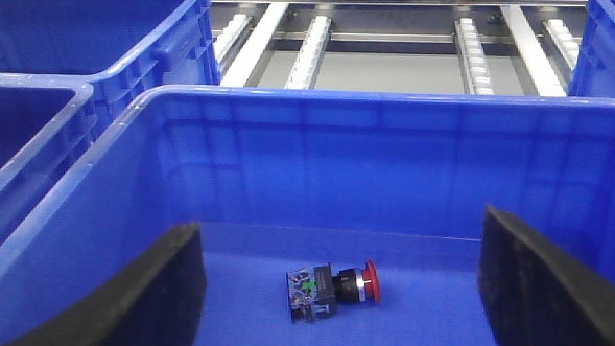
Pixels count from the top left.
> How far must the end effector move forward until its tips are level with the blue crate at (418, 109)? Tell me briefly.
Still 30.7 centimetres.
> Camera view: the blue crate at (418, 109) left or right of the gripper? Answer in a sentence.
It's right for the blue crate at (418, 109).
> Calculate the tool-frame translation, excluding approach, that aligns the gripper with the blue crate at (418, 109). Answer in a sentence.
Shift 7.2 centimetres right and 7.6 centimetres down.
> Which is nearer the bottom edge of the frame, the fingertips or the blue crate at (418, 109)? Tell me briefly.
The fingertips are nearer the bottom of the frame than the blue crate at (418, 109).
